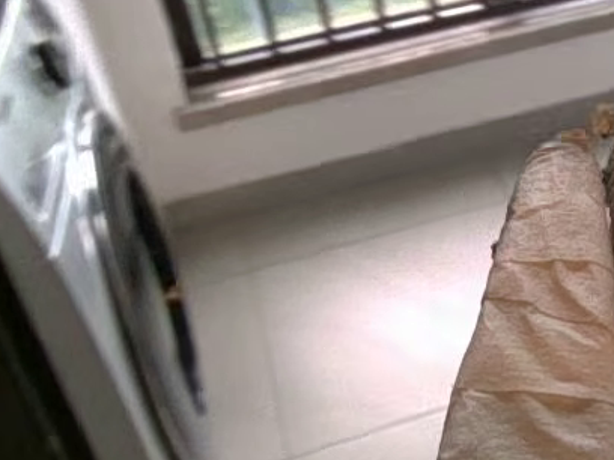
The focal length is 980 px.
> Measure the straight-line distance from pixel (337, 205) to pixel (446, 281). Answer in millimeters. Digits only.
391
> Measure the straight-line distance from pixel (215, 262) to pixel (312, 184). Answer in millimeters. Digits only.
318
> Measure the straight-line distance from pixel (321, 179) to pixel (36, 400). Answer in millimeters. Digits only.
1727
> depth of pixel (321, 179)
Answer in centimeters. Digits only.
233.7
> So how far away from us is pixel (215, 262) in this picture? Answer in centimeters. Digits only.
216.5
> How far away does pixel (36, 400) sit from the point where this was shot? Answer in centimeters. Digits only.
63.7
